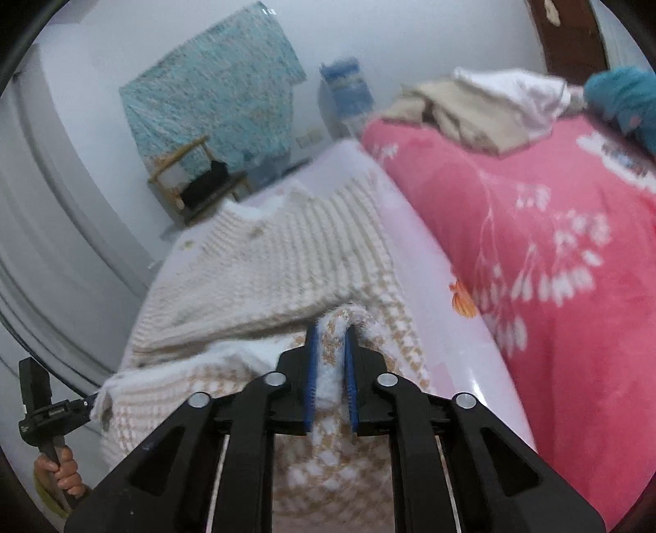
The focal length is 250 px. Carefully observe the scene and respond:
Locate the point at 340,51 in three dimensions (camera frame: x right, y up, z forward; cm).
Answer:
(4.8, 141.9, 119.7)

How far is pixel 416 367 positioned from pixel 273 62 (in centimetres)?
181.8

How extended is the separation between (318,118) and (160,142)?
1.17 metres

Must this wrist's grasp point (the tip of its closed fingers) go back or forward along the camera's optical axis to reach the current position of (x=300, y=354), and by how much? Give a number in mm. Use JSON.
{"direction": "back", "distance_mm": 38}

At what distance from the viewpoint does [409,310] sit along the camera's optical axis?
18.3 cm

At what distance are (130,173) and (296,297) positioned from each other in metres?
1.82

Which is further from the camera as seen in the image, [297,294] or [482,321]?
[297,294]

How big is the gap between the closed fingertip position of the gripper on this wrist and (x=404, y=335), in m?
0.06

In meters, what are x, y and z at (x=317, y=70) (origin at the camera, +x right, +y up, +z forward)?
(-0.108, 1.315, 1.292)

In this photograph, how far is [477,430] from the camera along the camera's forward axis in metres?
0.05

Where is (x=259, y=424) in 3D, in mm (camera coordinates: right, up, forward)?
(-20, -41, 54)

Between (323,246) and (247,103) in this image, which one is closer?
(323,246)

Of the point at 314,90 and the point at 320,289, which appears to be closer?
the point at 320,289

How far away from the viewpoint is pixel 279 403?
68mm

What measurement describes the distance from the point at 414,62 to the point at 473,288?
1849 mm

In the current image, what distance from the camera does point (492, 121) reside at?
0.985ft

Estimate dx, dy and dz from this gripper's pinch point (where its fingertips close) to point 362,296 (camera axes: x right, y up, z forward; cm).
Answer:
(2.2, 1.4, 6.6)

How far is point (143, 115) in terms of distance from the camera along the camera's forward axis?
1.14m

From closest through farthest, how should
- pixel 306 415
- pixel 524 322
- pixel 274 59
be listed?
pixel 306 415
pixel 524 322
pixel 274 59

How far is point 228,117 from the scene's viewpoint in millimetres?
1387

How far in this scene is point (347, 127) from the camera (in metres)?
1.45

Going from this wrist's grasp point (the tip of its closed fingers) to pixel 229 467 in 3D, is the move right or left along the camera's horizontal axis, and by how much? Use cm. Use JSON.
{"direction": "left", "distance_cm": 2.5}

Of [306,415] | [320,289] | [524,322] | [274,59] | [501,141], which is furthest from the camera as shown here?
[274,59]

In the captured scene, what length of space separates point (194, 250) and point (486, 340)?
1.683ft

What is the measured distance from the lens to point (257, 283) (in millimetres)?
268

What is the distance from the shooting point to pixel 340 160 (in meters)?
0.48

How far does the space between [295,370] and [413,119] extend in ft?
1.68
